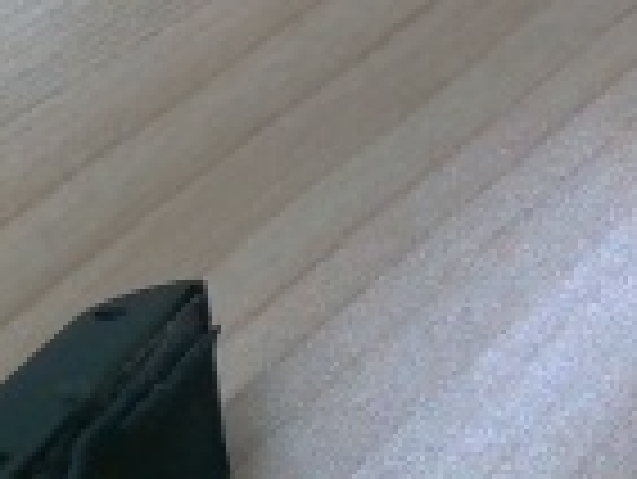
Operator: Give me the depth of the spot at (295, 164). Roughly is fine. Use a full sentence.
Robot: In camera coordinates, the spot at (295, 164) has a depth of 0.13 m.
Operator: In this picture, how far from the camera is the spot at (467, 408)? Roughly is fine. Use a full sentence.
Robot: Measured from the camera, the spot at (467, 408) is 0.11 m away.
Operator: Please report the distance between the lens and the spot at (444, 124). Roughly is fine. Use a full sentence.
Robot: Looking through the camera, the spot at (444, 124) is about 0.13 m away.
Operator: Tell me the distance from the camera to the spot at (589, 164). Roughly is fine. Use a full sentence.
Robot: The z-distance from the camera to the spot at (589, 164) is 0.12 m.
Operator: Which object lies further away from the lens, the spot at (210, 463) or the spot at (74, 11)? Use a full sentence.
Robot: Of the spot at (210, 463) and the spot at (74, 11), the one farther from the camera is the spot at (74, 11).
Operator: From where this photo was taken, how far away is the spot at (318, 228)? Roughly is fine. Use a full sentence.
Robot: The spot at (318, 228) appears at a camera distance of 0.12 m.
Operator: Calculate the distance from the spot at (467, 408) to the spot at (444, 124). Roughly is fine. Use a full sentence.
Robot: The Euclidean distance from the spot at (467, 408) to the spot at (444, 124) measures 0.04 m.
